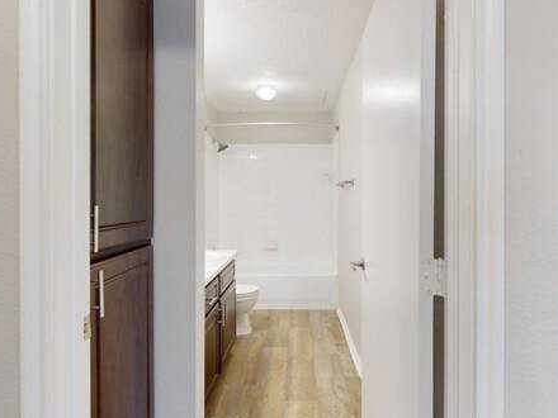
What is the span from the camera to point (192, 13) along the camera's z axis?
1.64 m

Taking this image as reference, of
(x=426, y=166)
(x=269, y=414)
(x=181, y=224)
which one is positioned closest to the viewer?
(x=426, y=166)

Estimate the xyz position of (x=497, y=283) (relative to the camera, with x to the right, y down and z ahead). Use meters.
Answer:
(0.43, 0.14, 0.80)

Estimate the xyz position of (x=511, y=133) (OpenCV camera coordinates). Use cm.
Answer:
(46, -15, 79)

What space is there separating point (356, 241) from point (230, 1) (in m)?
1.90

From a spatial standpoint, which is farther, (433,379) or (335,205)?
(335,205)

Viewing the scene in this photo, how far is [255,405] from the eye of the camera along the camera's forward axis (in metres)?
2.53

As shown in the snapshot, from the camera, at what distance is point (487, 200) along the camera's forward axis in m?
0.80

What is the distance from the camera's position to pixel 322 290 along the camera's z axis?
4.78 m

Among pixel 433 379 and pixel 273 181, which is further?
pixel 273 181

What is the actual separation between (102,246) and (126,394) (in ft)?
1.76

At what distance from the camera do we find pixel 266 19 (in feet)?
8.84

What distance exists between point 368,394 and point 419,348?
90 centimetres

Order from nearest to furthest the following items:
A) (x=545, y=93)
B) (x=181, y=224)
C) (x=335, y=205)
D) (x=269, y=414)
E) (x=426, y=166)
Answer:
(x=545, y=93) < (x=426, y=166) < (x=181, y=224) < (x=269, y=414) < (x=335, y=205)

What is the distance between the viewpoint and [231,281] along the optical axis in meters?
3.31

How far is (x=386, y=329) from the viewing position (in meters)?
1.49

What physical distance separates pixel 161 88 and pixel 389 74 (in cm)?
87

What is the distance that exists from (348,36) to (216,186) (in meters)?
2.91

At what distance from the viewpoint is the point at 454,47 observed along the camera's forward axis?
33.3 inches

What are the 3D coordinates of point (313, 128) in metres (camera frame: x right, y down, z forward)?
(0.46, -1.06, 5.42)

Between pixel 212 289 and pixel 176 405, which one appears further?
pixel 212 289

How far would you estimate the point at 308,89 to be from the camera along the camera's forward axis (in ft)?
14.4

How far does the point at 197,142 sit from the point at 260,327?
2.84 meters
